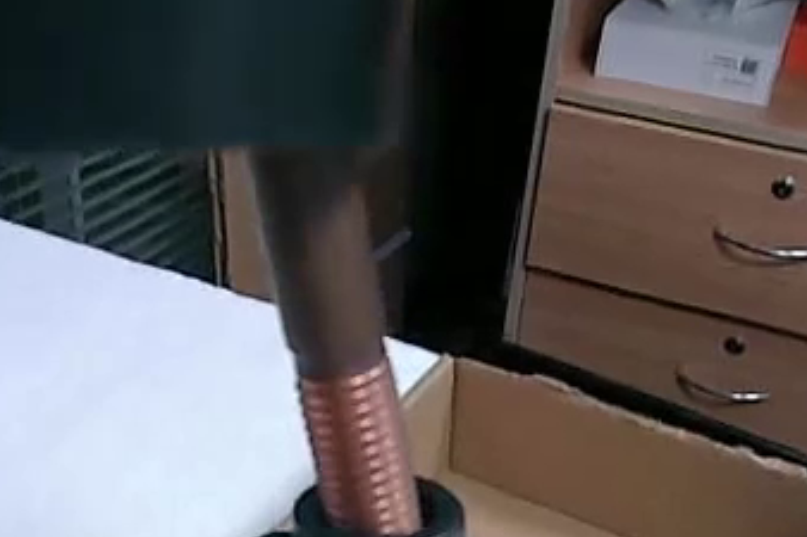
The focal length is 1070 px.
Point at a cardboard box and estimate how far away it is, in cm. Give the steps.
Position in the image: (657, 44)
Endpoints: (604, 19), (785, 53)
Apparent span = √((785 - 604)² + (53 - 19)²) = 184 px
Real span ≈ 18.9 cm
Depth = focal length · real span / apparent span = 1070 · 18.9 / 184 = 109.9 cm
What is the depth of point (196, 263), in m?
1.213
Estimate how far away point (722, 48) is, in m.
1.116
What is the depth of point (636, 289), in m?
1.218
